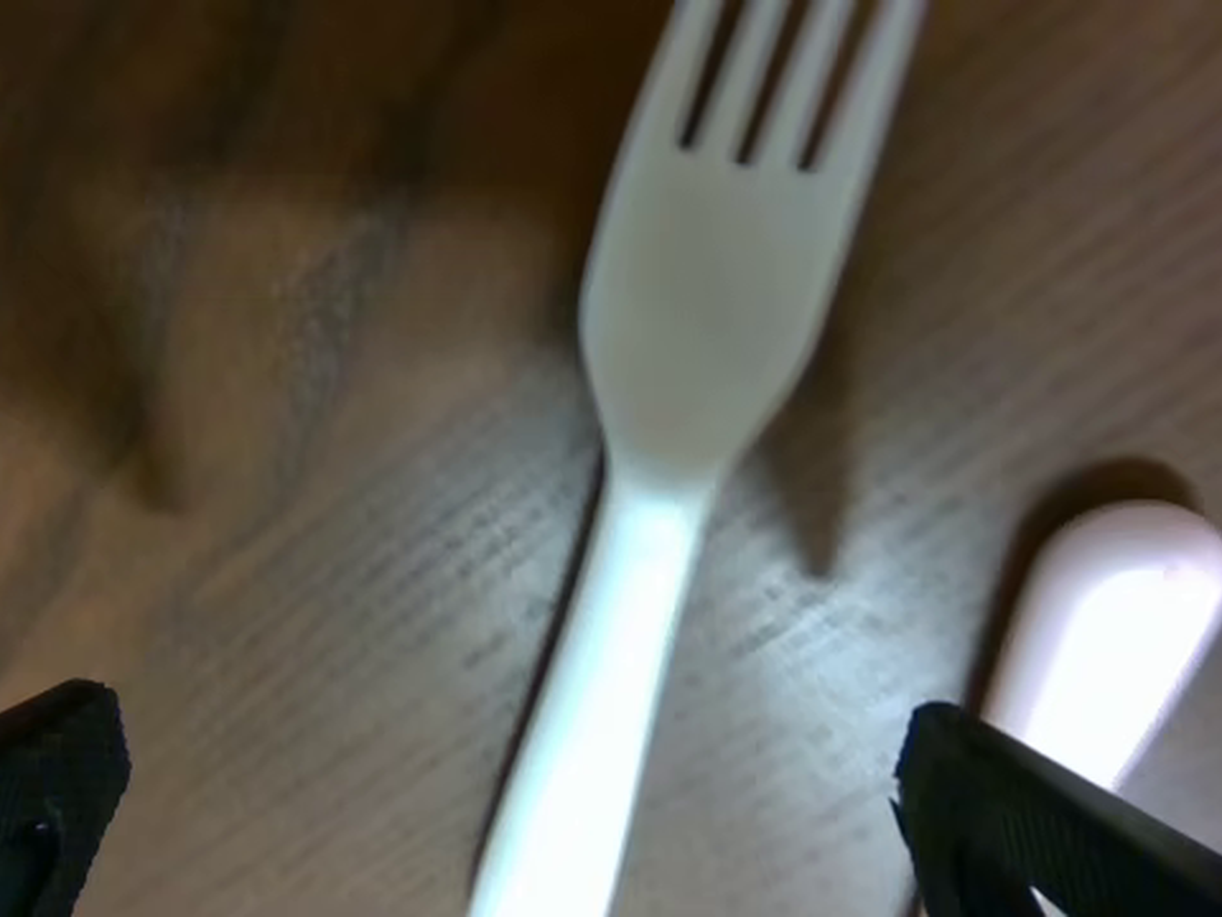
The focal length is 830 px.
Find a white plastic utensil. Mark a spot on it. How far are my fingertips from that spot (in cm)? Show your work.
Where the fingertips would meet: pixel (502, 758), depth ~ 9.5 cm
White plastic utensil: pixel (1131, 582), depth ~ 10.0 cm
Ahead = object depth - fingertip depth = 10.0 - 9.5 = 0.5 cm
Right of the fingertips ~ 7.7 cm
Down from the fingertips ~ -1.9 cm
Distance = sqrt(ahead**2 + right**2 + down**2) = sqrt(0.5**2 + 7.7**2 + (-1.9)**2) = 7.9 cm
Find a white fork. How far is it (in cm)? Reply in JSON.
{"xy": [724, 233], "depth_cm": 9.1}
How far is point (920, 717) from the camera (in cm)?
9.1
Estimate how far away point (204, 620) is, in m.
0.12
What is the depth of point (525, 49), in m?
0.09
